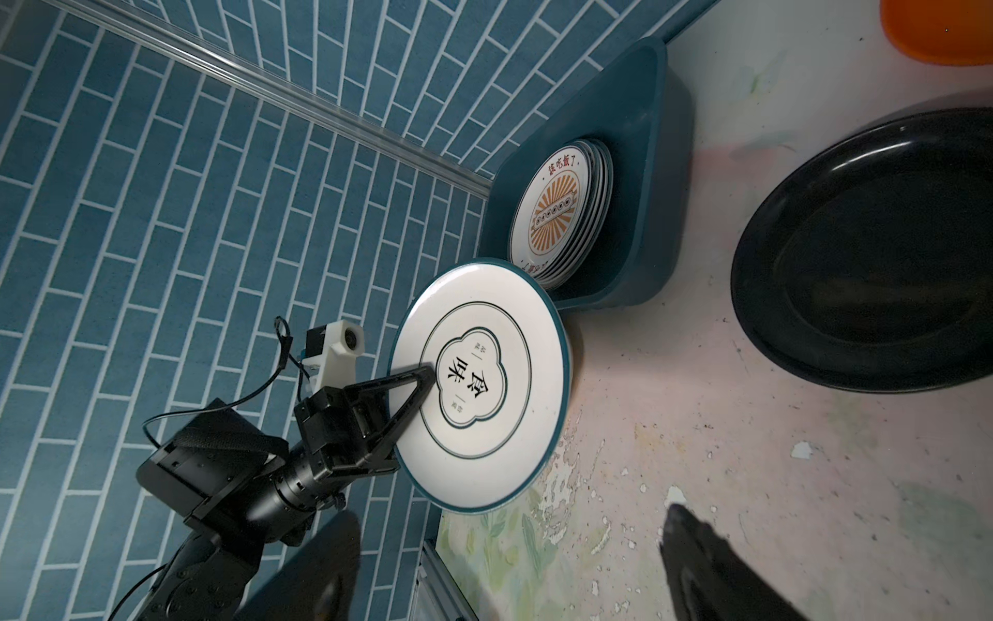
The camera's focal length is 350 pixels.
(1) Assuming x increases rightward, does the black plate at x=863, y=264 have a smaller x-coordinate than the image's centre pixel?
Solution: No.
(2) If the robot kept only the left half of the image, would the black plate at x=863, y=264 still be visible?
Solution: No.
